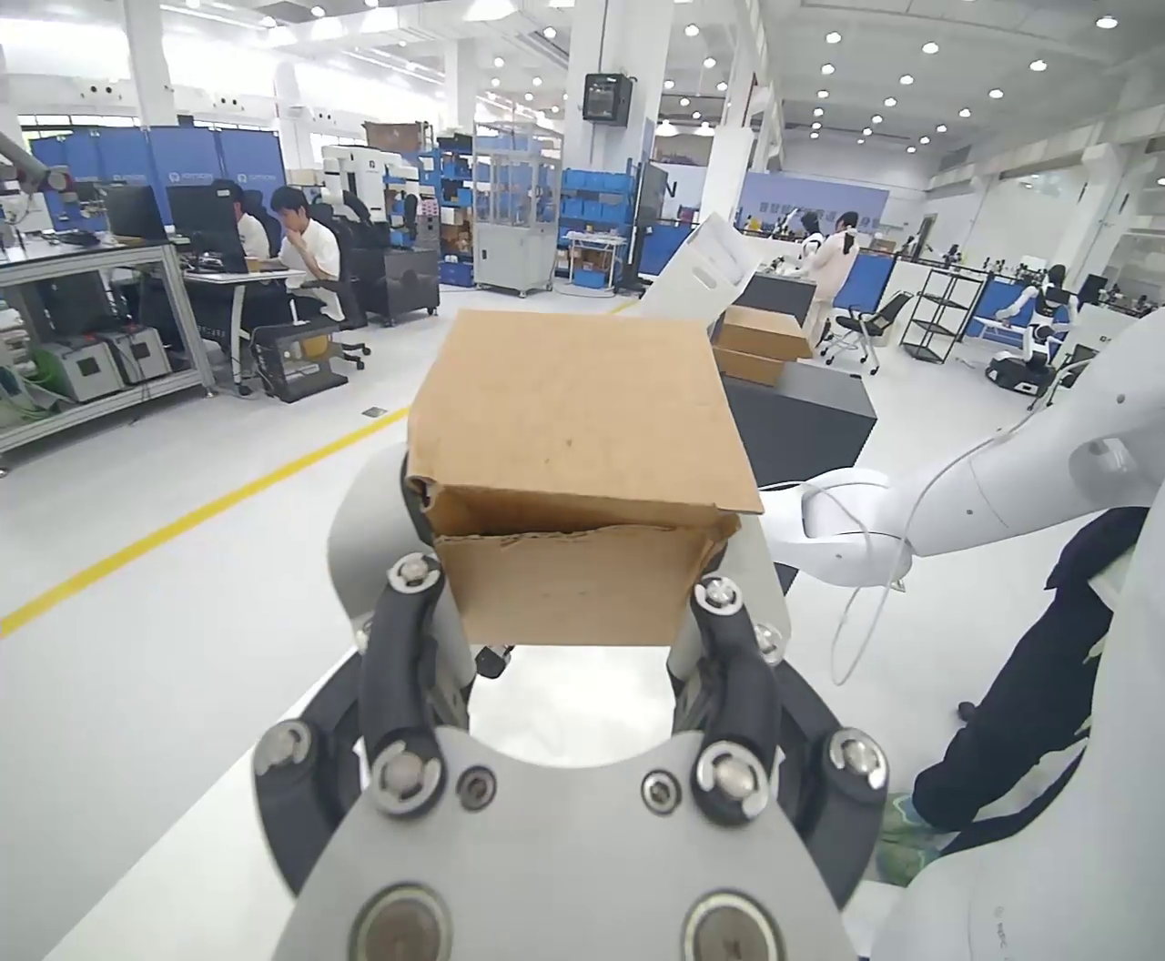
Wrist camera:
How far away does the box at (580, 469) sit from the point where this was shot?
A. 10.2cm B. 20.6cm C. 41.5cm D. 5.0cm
A.
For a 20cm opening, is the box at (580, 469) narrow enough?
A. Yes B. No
A.
